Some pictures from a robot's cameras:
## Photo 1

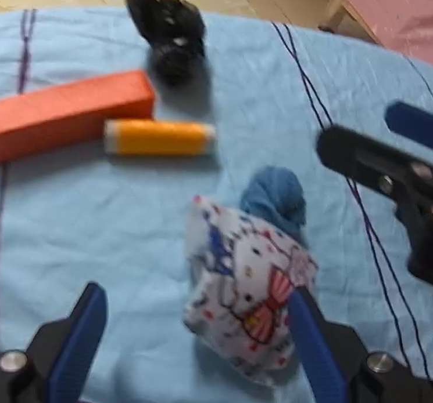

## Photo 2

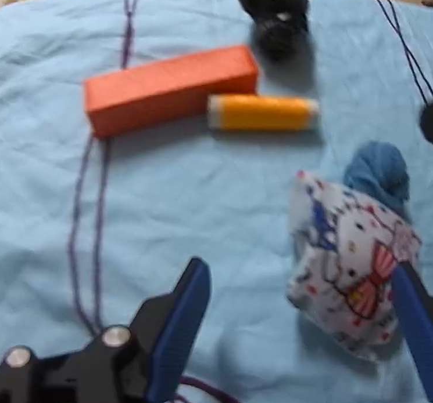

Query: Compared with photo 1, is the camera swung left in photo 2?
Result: yes
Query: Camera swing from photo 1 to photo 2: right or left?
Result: left
